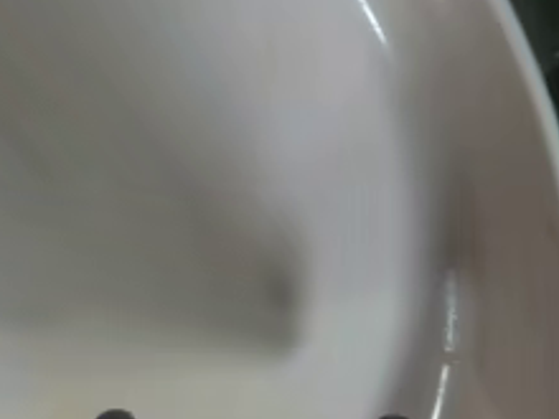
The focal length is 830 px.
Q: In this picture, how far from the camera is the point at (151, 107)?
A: 10.5 centimetres
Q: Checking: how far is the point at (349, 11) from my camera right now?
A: 9.8 centimetres
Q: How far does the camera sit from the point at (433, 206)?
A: 10.8 centimetres
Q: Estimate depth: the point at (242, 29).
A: 10.0 centimetres
